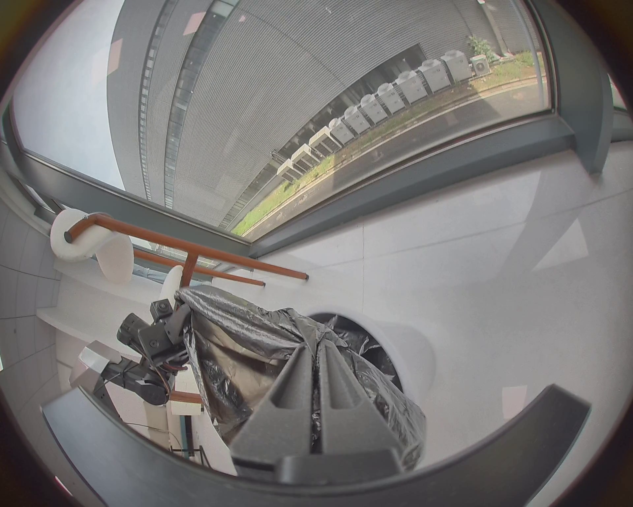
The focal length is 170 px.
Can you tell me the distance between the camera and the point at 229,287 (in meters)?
1.377

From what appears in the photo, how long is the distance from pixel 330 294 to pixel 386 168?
42.4 centimetres

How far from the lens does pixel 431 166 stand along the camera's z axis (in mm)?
349

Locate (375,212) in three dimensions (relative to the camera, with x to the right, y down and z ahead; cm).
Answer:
(18.5, -12.9, 50.3)

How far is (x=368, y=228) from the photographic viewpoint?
0.500 meters

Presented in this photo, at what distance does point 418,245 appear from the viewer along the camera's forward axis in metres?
0.373

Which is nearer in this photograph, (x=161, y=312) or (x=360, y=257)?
(x=161, y=312)

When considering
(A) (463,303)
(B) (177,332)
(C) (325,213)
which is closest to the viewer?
(B) (177,332)

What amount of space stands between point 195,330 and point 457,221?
0.496m

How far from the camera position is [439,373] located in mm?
250

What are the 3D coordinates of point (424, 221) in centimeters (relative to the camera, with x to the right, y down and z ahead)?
(27.3, -8.0, 37.7)

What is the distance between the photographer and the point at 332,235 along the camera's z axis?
0.613 m

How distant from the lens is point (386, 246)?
0.440m

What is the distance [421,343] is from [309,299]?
38.7 centimetres

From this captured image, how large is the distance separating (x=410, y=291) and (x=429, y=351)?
13.8 centimetres

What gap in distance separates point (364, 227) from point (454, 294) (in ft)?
1.027

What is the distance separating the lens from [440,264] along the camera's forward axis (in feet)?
1.059

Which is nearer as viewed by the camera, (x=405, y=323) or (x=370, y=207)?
(x=405, y=323)

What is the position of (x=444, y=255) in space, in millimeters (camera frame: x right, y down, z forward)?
(286, 3, 321)

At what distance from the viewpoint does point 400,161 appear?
0.421 meters

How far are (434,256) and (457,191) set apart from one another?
177mm

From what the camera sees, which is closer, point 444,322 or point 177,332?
point 177,332

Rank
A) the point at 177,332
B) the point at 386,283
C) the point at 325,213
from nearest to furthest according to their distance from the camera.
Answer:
1. the point at 177,332
2. the point at 386,283
3. the point at 325,213
